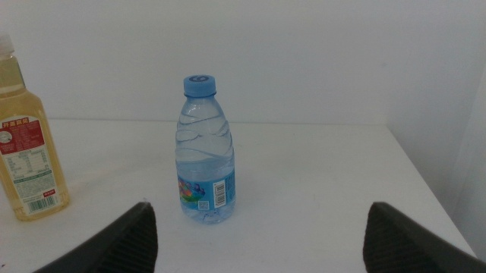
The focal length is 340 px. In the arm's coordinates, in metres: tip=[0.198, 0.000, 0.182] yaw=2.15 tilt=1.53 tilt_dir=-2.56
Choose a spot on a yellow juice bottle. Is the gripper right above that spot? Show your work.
Yellow juice bottle: pixel (31, 171)
Going straight down, the gripper lands: below the image
Offset right in the image ≈ -0.240 m
Offset up in the image ≈ 0.234 m
Image right, in the arm's axes = (cos(yaw), sin(yaw)) = (cos(2.15), sin(2.15)) = (-0.547, 0.837)
Image up, in the arm's axes = (-sin(yaw), cos(yaw)) = (-0.837, -0.547)
Move = offset right × image right + offset up × image up = -0.240 × (-0.547, 0.837) + 0.234 × (-0.837, -0.547) = (-0.065, -0.329) m
Goal = tip + move = (0.198, 0.000) + (-0.065, -0.329) = (0.133, -0.329) m
Distance to move = √((-0.065)² + (-0.329)²) = 0.335 m
Lined up (within 0.02 m)? 0.335 ≥ 0.02, so no
